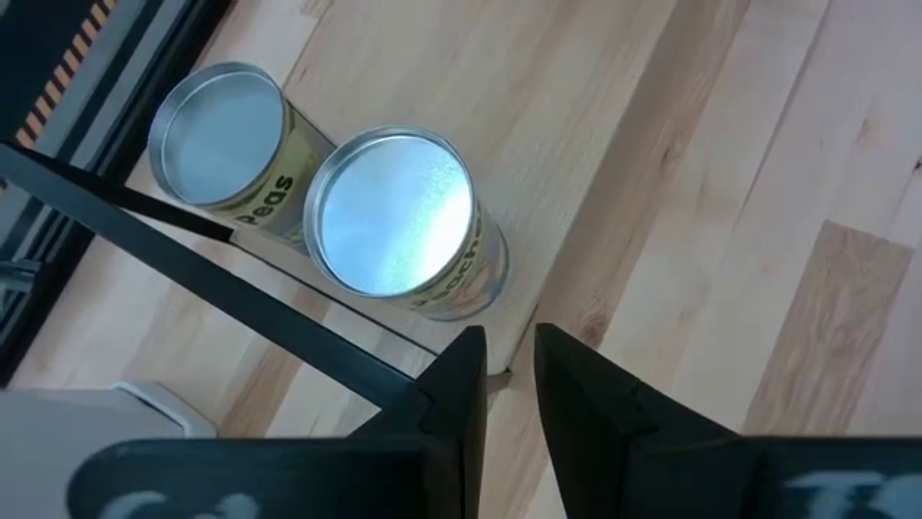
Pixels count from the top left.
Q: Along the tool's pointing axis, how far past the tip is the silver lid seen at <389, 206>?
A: 7.9cm.
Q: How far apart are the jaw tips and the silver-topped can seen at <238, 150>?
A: 15.5cm.
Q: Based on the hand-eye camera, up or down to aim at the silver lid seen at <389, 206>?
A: Up.
